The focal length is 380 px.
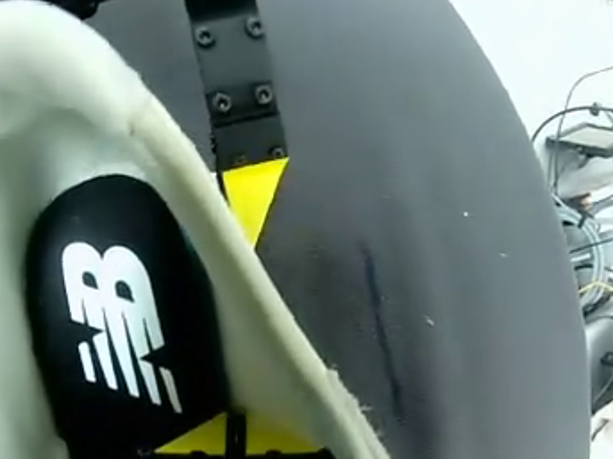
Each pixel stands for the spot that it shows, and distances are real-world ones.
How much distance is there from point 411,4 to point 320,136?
0.14 meters

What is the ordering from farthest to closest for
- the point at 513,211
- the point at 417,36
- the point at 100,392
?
the point at 417,36 > the point at 513,211 > the point at 100,392

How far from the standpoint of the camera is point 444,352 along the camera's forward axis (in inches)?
6.26

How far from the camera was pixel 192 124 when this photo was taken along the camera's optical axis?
16.4 centimetres

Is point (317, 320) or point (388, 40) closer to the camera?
point (317, 320)

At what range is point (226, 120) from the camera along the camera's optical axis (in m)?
0.10

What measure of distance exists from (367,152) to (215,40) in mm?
99

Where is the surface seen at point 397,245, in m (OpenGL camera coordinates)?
(0.041, -0.006, -0.167)

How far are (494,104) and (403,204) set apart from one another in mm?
108

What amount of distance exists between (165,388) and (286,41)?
0.18m

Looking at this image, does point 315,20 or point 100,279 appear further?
point 315,20

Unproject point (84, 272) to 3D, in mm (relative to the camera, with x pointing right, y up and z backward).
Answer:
(-66, -12, -99)

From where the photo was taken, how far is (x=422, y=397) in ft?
0.50

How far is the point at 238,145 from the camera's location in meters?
0.10

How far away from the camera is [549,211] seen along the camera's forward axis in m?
0.20

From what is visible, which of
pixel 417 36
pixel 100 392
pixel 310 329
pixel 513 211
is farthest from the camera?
pixel 417 36

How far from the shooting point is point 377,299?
15.9 centimetres

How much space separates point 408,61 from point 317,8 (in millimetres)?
62

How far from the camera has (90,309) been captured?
0.10m

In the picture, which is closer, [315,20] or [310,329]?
[310,329]

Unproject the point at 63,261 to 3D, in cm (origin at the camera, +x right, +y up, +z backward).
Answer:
(-7.3, -0.8, -9.8)

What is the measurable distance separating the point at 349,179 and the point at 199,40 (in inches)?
3.78

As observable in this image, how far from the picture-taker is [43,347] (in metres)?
0.09
